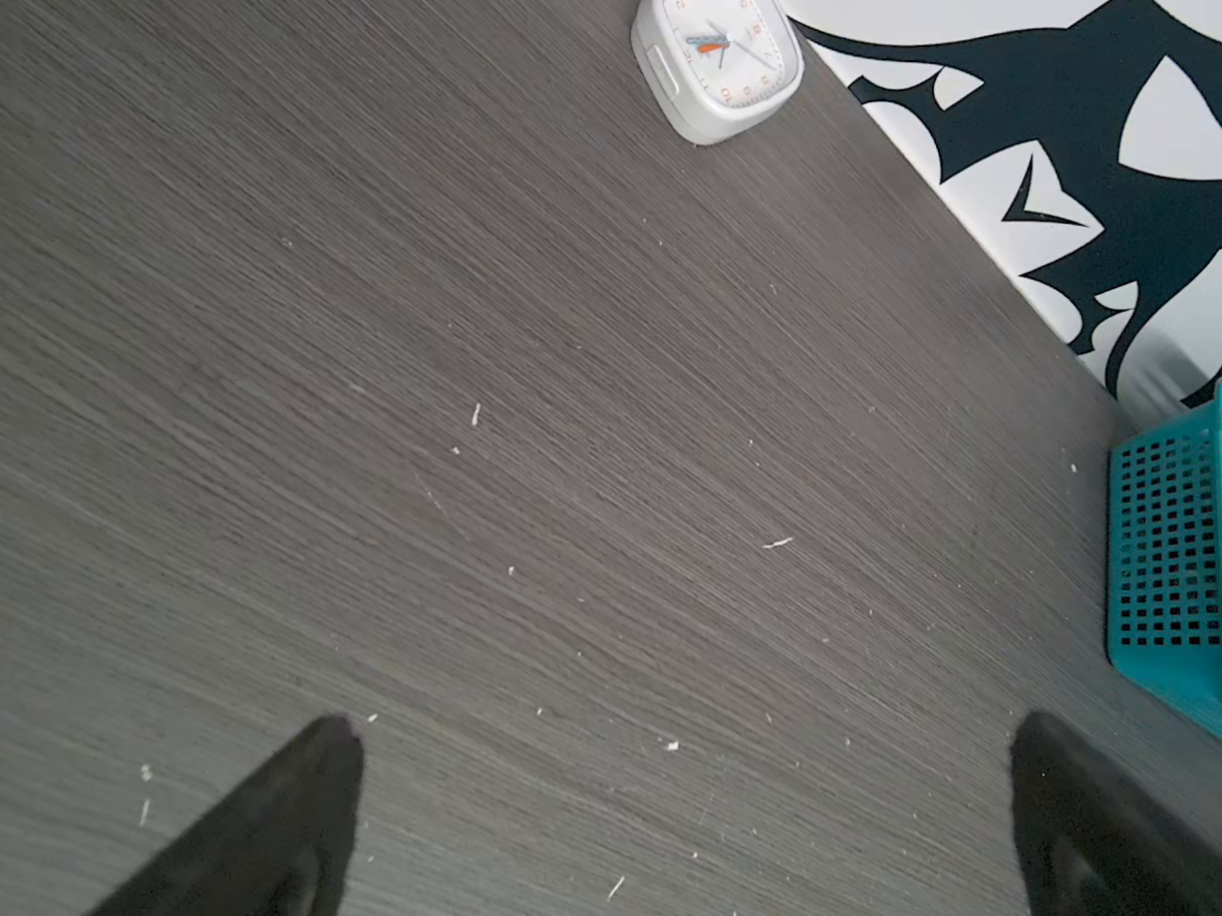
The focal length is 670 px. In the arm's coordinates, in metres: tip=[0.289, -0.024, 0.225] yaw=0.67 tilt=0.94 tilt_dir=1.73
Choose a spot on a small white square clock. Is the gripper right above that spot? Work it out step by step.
Small white square clock: pixel (716, 45)
Where the gripper would land: (355, 676)
Offset right in the image ~ 0.146 m
Offset up in the image ~ 0.318 m
Image right, in the arm's axes = (cos(yaw), sin(yaw)) = (cos(0.67), sin(0.67)) = (0.784, 0.621)
Image up, in the arm's axes = (-sin(yaw), cos(yaw)) = (-0.621, 0.784)
Move = offset right * image right + offset up * image up = 0.146 * (0.784, 0.621) + 0.318 * (-0.621, 0.784) = (-0.083, 0.340) m
New position = tip + move = (0.289, -0.024) + (-0.083, 0.340) = (0.206, 0.316) m
Length of the move = sqrt((-0.083)**2 + 0.340**2) = 0.350 m
Lined up (within 0.02 m)? 0.350 >= 0.02, so no
